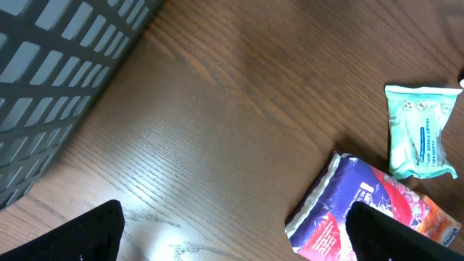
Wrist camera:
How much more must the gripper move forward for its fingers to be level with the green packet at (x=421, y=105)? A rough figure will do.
approximately 216 millimeters
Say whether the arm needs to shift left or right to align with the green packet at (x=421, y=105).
right
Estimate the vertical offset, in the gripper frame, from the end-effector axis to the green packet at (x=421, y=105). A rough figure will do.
down 31 millimeters
